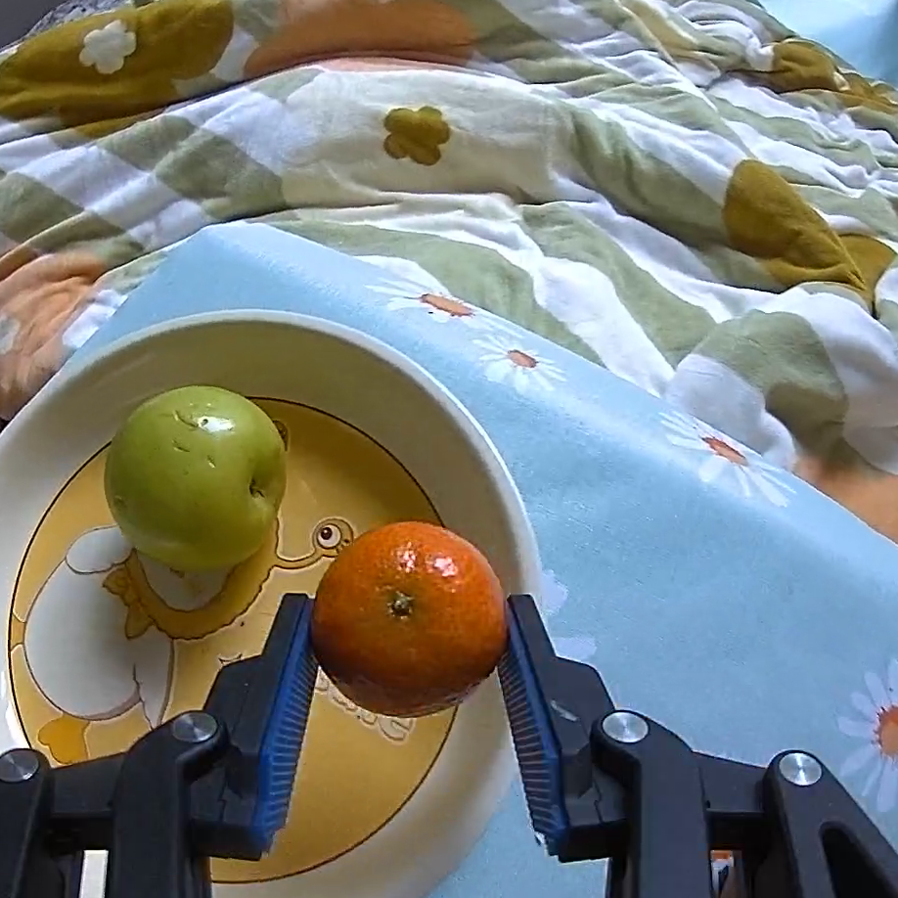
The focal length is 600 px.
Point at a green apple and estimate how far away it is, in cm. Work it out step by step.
Pixel: (197, 463)
Opposite edges: (195, 386), (195, 570)
Apparent size = 570 − 386 = 184 px
Real size ≈ 5.1 cm
Distance = focal length × real size ÷ apparent size = 600 × 5.1 ÷ 184 = 16.6 cm
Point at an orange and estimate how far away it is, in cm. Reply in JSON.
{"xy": [409, 626], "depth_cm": 9.8}
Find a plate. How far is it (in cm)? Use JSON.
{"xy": [83, 644], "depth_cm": 17.8}
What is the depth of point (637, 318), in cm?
41.6
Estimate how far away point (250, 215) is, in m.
0.543
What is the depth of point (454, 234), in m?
0.483
